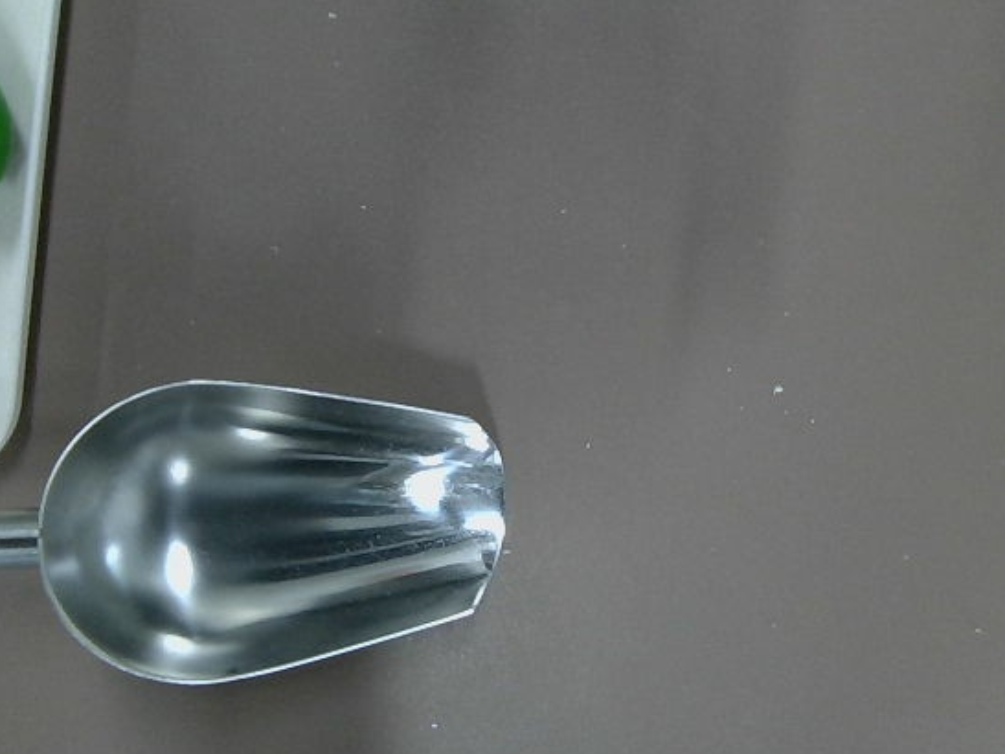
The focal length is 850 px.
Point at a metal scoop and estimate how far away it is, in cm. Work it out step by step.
Position in the image: (226, 530)
Endpoints: (203, 381), (203, 683)
Size in pixels = 683 - 381 = 302 px
Physical size ≈ 9.9 cm
Distance = focal length * physical size / size in pixels = 850 * 9.9 / 302 = 27.9 cm
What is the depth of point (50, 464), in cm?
30.5
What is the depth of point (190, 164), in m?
0.29
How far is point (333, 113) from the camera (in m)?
0.29
